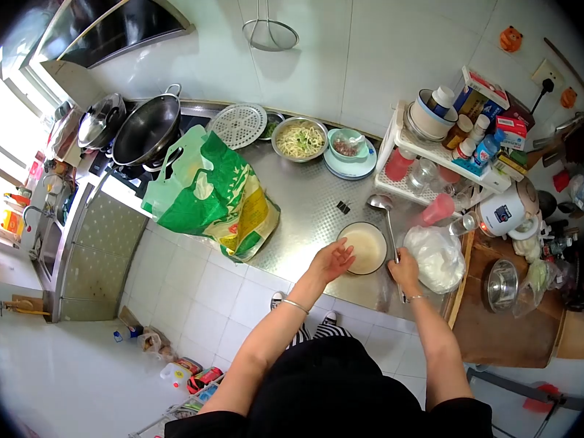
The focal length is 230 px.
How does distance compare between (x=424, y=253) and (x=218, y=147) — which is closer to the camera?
(x=218, y=147)

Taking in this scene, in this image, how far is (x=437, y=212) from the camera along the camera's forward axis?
59.4cm

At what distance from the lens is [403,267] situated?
536mm

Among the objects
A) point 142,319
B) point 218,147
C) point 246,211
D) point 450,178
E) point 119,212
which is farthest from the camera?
point 142,319

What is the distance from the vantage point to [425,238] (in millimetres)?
560

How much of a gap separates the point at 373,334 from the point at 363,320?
0.125 m

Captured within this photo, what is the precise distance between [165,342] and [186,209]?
1452mm

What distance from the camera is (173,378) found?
0.964 m

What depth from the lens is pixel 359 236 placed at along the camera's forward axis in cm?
63.6

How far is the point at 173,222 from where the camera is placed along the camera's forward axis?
316 mm

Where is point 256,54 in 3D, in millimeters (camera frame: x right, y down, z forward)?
(-115, -526, 570)

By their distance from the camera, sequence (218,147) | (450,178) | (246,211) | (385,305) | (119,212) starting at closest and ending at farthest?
(218,147) < (246,211) < (450,178) < (385,305) < (119,212)

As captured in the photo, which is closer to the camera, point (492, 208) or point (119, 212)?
point (492, 208)

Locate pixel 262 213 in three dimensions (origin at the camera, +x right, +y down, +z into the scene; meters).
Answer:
(-0.068, -0.014, 0.519)

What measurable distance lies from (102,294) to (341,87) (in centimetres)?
189.1

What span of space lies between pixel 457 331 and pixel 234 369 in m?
0.673

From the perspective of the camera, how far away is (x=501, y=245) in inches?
22.42

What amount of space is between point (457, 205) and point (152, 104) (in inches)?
50.86

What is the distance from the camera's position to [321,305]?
4.351 ft

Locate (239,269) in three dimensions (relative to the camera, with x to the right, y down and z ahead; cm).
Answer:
(-34.7, 33.6, 143.8)

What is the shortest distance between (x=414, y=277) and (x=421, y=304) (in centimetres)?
10.1

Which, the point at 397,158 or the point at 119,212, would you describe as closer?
the point at 397,158

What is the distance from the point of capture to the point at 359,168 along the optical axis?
2.326ft
